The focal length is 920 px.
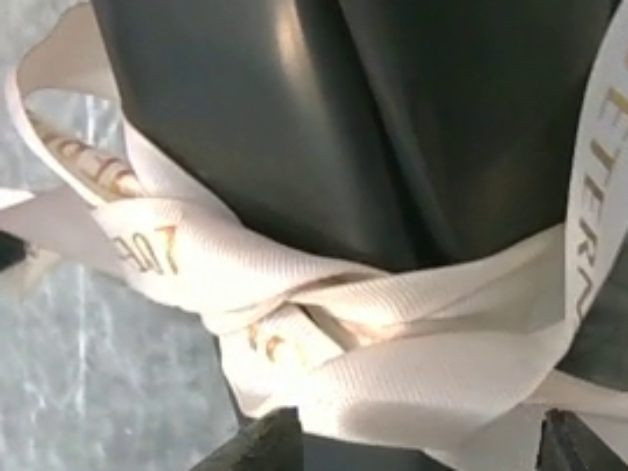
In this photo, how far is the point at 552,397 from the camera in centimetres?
16.0

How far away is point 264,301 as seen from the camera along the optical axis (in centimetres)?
16.6

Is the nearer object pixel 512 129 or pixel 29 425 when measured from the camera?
pixel 512 129

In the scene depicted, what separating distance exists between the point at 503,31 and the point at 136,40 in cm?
6.9

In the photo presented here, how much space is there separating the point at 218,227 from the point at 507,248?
5.3 cm

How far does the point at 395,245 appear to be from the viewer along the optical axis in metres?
0.15

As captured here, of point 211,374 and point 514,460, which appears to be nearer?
point 514,460

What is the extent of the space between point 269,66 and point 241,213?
3.2 cm

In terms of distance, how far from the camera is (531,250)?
6.27 inches

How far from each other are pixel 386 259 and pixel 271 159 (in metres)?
0.03

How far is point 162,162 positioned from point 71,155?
0.03m

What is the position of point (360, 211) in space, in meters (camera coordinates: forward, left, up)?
(0.154, -0.008, 0.004)

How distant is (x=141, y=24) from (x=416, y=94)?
58 millimetres

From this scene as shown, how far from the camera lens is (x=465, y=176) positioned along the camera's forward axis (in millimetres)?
150

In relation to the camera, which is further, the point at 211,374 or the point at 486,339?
the point at 211,374

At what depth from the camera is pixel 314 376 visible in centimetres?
16.2

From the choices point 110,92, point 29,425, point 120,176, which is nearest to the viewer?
point 120,176

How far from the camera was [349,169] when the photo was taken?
0.15 meters

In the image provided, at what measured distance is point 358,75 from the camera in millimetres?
148

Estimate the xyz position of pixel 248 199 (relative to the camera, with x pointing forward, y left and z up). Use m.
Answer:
(0.173, 0.011, 0.006)

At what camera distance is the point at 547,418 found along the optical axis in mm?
136

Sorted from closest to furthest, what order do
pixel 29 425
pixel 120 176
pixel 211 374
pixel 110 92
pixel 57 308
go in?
1. pixel 120 176
2. pixel 110 92
3. pixel 211 374
4. pixel 57 308
5. pixel 29 425

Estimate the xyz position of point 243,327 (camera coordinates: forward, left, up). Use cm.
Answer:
(17.4, 1.3, -1.7)
